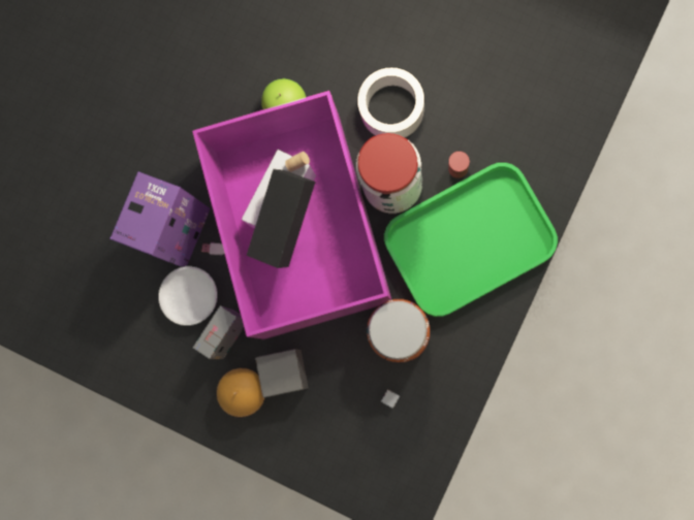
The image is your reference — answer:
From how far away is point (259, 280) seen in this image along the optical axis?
4.385 feet

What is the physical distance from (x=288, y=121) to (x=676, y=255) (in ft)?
3.548

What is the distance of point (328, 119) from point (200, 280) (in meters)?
0.312

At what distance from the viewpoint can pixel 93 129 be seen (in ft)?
4.573

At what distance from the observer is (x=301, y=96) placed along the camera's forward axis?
4.323 ft

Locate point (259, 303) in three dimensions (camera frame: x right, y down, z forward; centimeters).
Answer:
(-13.1, 6.6, 133.2)

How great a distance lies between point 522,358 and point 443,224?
0.755 meters

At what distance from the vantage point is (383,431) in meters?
1.294

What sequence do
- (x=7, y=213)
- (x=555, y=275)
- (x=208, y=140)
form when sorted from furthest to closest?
1. (x=555, y=275)
2. (x=7, y=213)
3. (x=208, y=140)

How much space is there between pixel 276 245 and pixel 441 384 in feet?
1.050

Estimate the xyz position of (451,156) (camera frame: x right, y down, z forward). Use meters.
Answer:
(0.153, -0.152, 1.284)

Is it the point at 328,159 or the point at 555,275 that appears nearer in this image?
the point at 328,159

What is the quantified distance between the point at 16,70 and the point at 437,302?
0.757 m

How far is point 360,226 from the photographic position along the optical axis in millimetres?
1331

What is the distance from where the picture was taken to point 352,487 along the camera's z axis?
50.76 inches

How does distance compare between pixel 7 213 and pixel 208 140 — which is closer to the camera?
pixel 208 140

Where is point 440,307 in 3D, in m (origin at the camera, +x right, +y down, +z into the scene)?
(0.139, 0.071, 1.305)

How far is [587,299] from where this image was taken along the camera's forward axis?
1976mm

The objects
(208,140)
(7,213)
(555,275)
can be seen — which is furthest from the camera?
(555,275)

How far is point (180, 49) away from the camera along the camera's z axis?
139.6 cm

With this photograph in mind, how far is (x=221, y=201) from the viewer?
1288 millimetres

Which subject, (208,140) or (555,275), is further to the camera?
(555,275)

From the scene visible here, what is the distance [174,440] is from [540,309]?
88.7 centimetres
